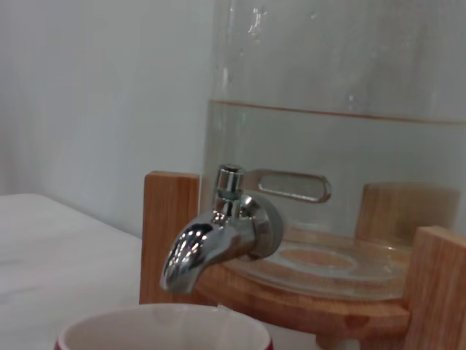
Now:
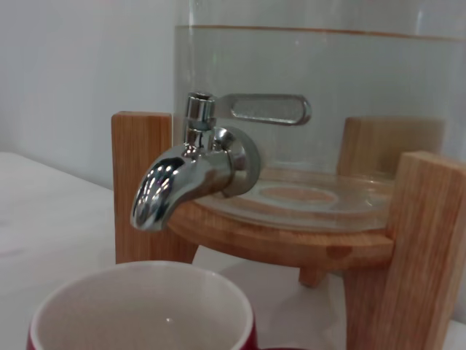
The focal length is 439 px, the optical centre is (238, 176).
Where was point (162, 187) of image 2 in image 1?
[192, 251]
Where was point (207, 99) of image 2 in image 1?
[236, 172]
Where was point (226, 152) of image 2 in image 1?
[251, 218]
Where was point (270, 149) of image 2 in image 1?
[292, 217]
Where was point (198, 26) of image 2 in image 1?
[230, 103]
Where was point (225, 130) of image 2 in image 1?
[250, 198]
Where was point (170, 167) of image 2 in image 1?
[200, 232]
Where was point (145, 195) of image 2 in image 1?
[176, 257]
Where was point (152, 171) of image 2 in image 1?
[183, 235]
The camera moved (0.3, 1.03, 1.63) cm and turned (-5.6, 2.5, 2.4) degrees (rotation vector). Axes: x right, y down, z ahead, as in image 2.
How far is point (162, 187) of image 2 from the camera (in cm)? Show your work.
Match in image 1: (192, 251)
Lens distortion: small
Corrected for the turn = (192, 251) rotated by (5.6, -2.5, -2.4) degrees = (175, 210)
Shift in y = 210 - 187 = 23 px
Pixels from centre = 210 - 176 = 34 px
Depth = (focal length × move down - pixels from centre × move ahead) / shift = (439 × 1.03 - 34 × 1.63) / 23 = (452.17 - 55.42) / 23 = 396.75 / 23 = 17.2 cm
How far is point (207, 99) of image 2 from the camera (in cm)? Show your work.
Match in image 1: (236, 172)
Lens distortion: small
Corrected for the turn = (236, 172) rotated by (5.6, -2.5, -2.4) degrees = (216, 129)
Shift in y = 129 - 99 = 30 px
Pixels from centre = 129 - 176 = -47 px
Depth = (focal length × move down - pixels from centre × move ahead) / shift = (439 × 1.03 - (-47) × 1.63) / 30 = (452.17 - (-76.61)) / 30 = 528.78 / 30 = 17.6 cm
